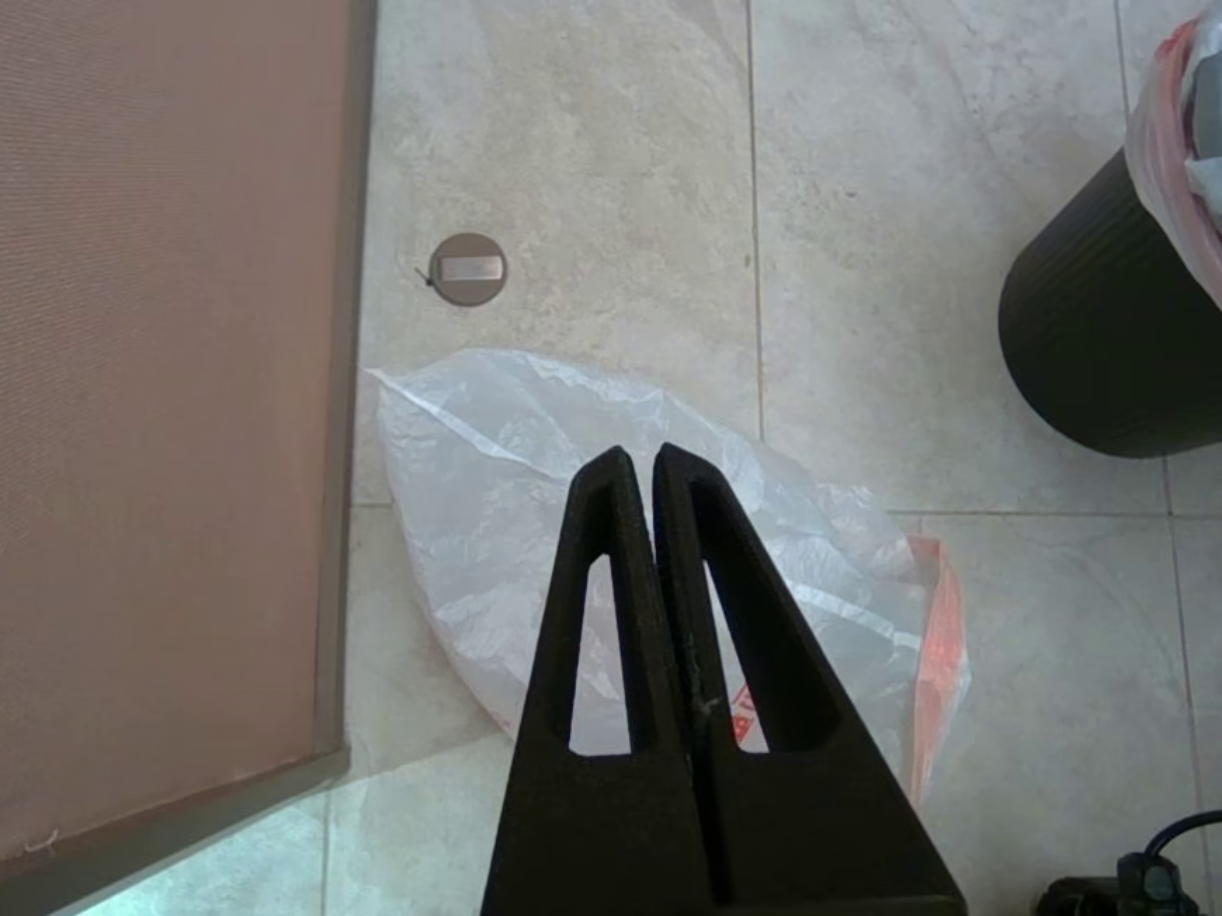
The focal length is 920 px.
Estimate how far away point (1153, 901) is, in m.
0.513
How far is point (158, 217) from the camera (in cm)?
37.4
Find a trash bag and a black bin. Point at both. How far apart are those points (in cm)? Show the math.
Trash bag: pixel (497, 419), depth ≈ 53.3 cm
Black bin: pixel (1135, 367), depth ≈ 58.0 cm
Gap in the image plane ≈ 40.3 cm
Depth gap = 58.0 − 53.3 = 4.7 cm
Straight-line distance = √(gap in the image plane² + depth gap²) = √(40.3² + 4.7²) = 40.6 cm
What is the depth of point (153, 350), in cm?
37.2
